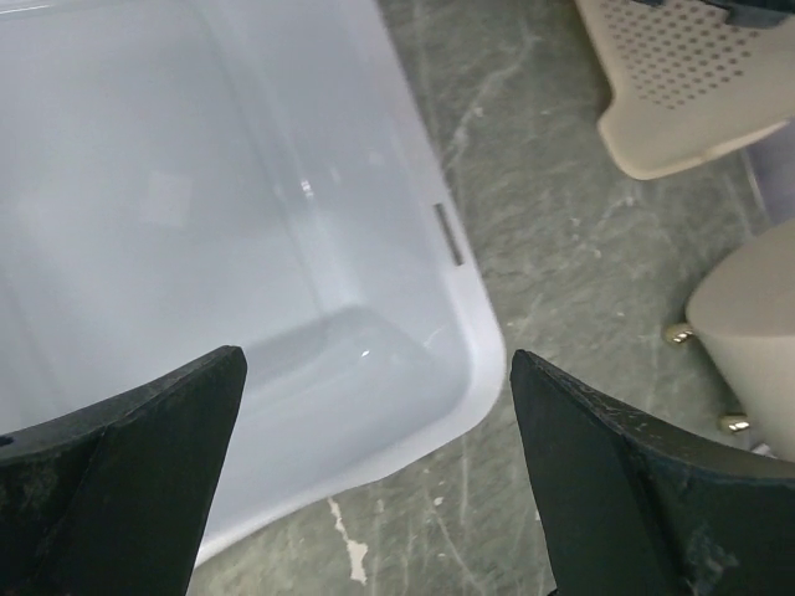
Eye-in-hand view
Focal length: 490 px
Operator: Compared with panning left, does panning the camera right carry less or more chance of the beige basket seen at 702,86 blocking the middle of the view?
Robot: More.
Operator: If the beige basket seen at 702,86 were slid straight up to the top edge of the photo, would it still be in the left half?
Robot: No.
